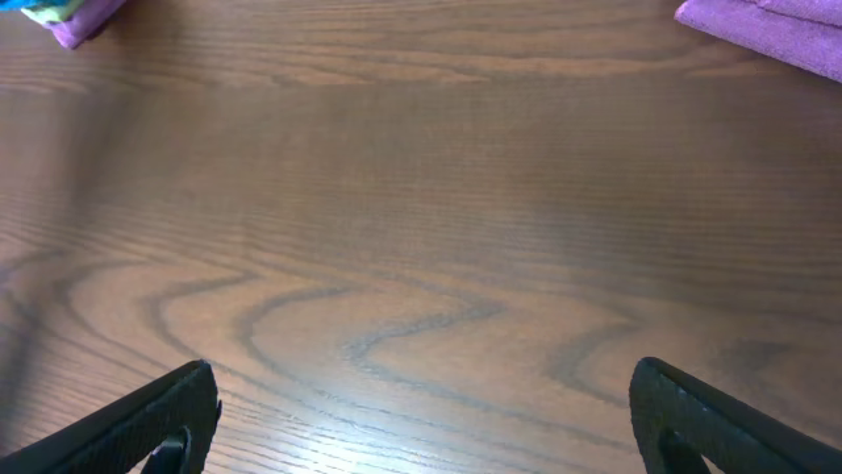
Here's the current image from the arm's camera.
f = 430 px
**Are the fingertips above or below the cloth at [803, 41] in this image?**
below

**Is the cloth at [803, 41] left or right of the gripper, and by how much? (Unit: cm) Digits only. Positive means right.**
23.9

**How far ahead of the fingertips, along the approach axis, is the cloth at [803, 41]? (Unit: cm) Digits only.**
22.0

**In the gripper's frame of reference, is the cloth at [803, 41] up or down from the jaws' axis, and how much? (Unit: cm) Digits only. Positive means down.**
-7.1

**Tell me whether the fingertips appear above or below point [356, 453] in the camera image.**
above

